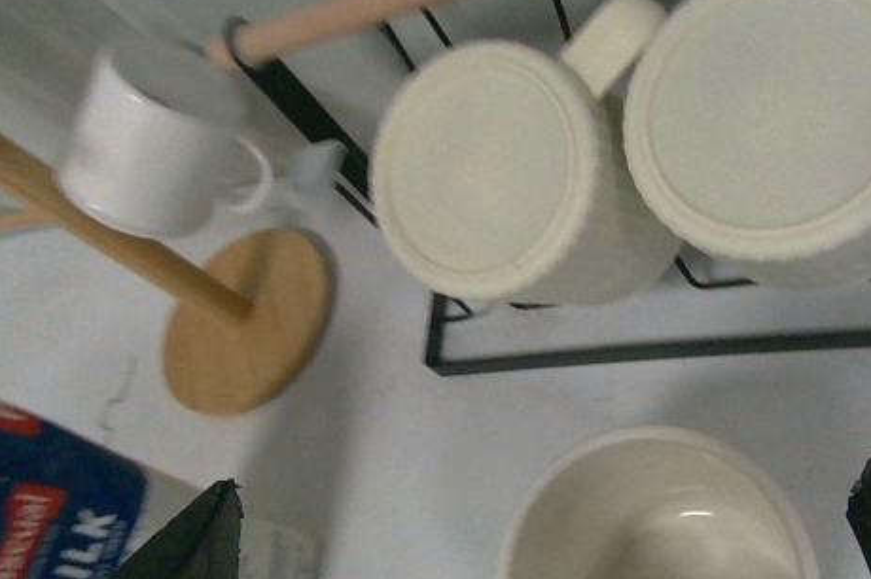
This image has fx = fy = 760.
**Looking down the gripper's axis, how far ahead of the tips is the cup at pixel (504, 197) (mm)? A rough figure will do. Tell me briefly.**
Approx. 121 mm.

